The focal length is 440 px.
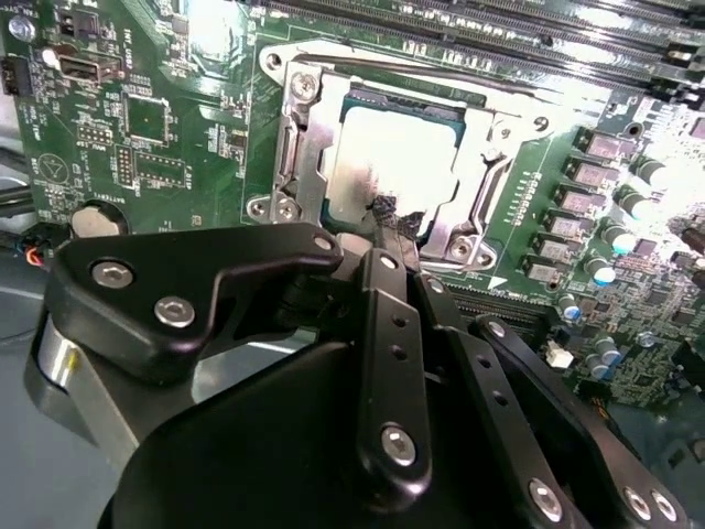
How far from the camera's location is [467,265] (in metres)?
0.18

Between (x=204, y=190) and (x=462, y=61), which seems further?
(x=204, y=190)

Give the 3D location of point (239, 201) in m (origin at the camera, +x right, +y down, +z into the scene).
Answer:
(-0.045, -0.025, 0.175)

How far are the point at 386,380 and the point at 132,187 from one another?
0.488ft

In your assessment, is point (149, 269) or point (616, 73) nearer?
point (149, 269)

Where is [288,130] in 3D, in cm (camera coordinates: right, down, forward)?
(-2.2, -4.6, 15.2)

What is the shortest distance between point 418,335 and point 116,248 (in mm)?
60

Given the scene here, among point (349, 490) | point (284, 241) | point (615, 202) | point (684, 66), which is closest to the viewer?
point (349, 490)

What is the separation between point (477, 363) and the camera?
0.09 meters

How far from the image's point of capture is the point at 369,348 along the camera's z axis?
0.261 ft

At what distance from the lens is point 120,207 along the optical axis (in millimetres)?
182

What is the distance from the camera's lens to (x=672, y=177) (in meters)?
0.15

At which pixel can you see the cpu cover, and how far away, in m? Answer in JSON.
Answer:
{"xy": [306, 144], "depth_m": 0.154}

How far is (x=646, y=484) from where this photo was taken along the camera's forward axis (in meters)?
0.08

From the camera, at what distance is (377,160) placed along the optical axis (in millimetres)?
154

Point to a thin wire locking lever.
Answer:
(402, 67)

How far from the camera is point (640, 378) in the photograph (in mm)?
203

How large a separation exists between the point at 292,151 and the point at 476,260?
3.32 inches

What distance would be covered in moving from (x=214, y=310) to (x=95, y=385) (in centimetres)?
2.1
